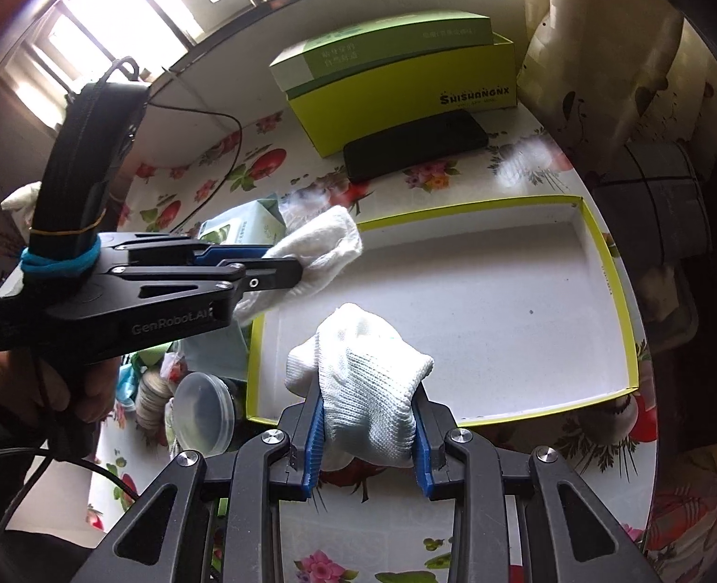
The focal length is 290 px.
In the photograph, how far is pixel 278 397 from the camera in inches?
8.74

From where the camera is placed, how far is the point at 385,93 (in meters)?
0.271

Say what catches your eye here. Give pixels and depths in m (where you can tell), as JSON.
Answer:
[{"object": "clear-lidded tub", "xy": [205, 410]}, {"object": "white knitted glove", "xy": [369, 363], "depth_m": 0.101}]

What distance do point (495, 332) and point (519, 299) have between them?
1.26 inches

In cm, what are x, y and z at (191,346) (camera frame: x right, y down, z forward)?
(-16.0, 5.0, 23.8)

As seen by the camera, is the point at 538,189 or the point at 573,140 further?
the point at 573,140

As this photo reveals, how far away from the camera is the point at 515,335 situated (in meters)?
0.181

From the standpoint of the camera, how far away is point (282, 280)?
17.1 cm

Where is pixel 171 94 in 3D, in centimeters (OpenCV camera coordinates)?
(-34.7, -37.3, 35.6)

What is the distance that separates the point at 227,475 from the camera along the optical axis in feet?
0.199

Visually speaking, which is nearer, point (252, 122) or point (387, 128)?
point (387, 128)

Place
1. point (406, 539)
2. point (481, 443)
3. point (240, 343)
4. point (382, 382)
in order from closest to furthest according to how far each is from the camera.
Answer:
point (481, 443)
point (382, 382)
point (406, 539)
point (240, 343)

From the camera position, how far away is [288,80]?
9.52 inches

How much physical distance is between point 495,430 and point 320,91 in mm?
357

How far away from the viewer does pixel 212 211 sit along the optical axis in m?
0.396

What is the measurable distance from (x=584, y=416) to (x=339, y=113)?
1.232ft

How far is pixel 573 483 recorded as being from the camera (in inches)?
1.77

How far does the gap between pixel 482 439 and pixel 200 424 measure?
0.204 metres
